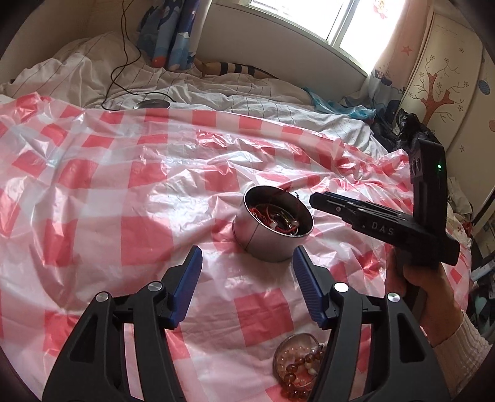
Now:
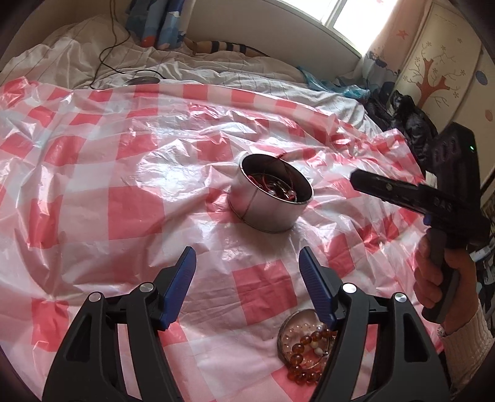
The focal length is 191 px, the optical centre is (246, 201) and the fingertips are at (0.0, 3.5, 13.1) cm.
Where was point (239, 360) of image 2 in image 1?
[237, 377]
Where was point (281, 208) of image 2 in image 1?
[282, 239]
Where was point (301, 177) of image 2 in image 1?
[303, 206]
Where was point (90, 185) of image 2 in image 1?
[103, 211]
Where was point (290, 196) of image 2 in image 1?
[292, 227]
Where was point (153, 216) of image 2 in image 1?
[163, 246]
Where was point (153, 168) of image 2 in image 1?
[163, 199]
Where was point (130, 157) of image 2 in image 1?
[141, 186]
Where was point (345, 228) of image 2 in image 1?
[344, 256]
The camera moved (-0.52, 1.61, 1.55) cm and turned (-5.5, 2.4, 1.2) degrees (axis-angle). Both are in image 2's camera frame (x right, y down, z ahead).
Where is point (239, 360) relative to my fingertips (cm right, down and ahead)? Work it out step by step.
Same point in image 1: (237, 377)
Lens distortion: too large to triangulate
Estimated depth ≈ 11.9 cm
Right of the camera ≈ -0.5 cm
Down from the camera ≈ 13.4 cm
Offset = (right, down, depth) - fingertips = (-0.5, 13.4, 11.9) - (0.0, 3.5, 13.1) = (-0.5, 9.9, -1.2) cm
Would the fingertips close on that exact spot? no
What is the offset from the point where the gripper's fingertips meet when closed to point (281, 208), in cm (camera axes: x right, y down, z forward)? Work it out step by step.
Same point in image 1: (282, 239)
Lens distortion: too large to triangulate
Estimated depth ≈ 19.9 cm
Right of the camera = (x - centre x) × depth / focal length = (281 - 246) × 19.9 / 191 = 3.6 cm
Down from the camera = (y - centre y) × depth / focal length = (208 - 201) × 19.9 / 191 = 0.7 cm
Offset = (right, down, depth) - fingertips = (3.6, 0.7, 19.9) - (0.0, 3.5, 13.1) = (3.6, -2.8, 6.8) cm
Would the fingertips close on that exact spot? no
